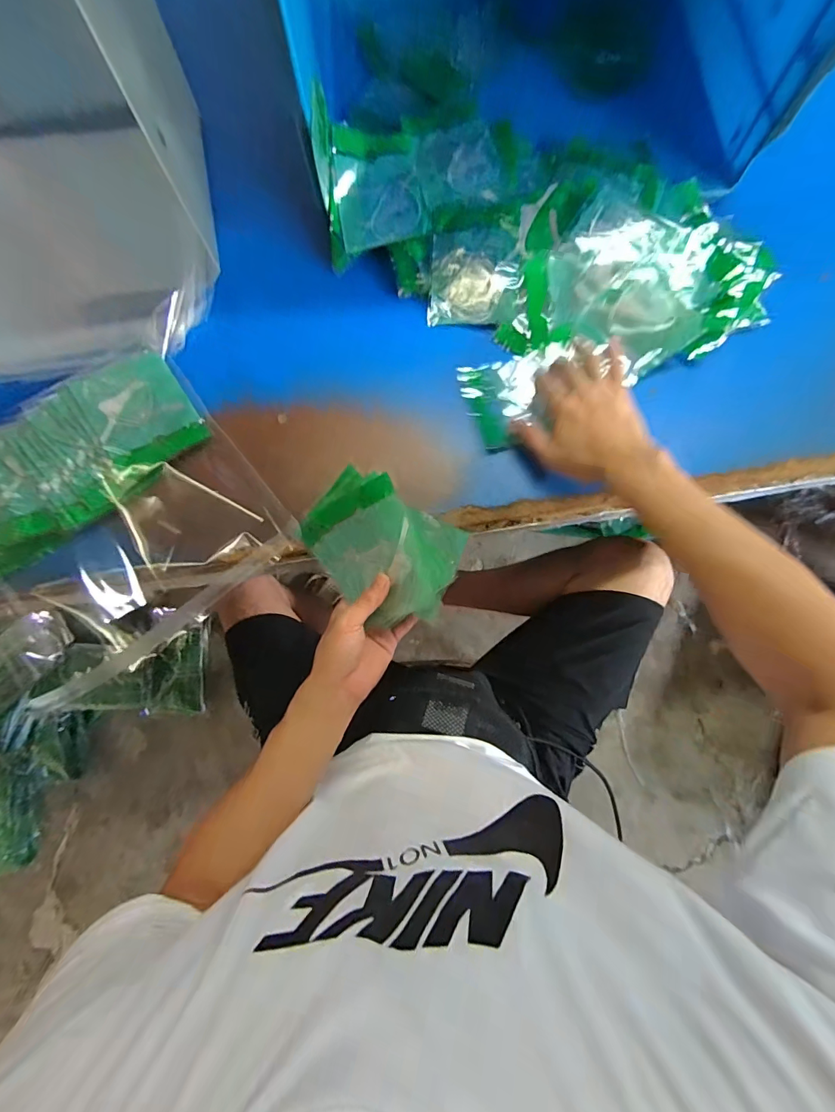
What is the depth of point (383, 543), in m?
0.417
